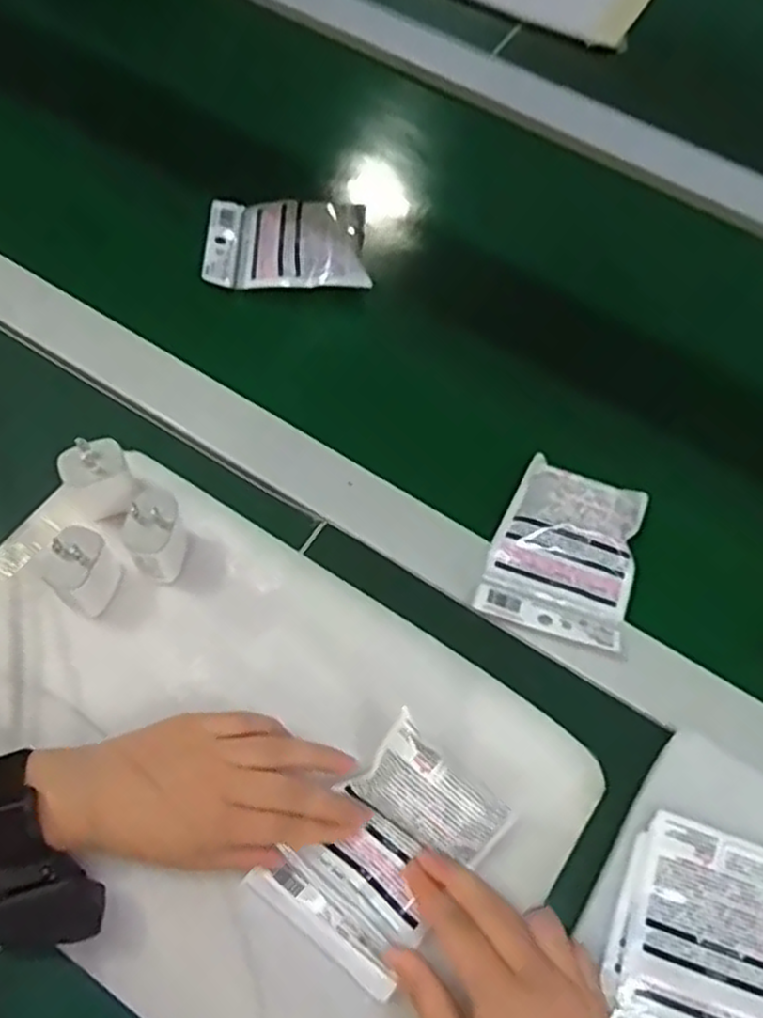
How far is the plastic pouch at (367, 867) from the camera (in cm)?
41.4
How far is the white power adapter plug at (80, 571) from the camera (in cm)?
46.3
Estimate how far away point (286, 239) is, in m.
0.595
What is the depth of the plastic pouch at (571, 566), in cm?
51.1
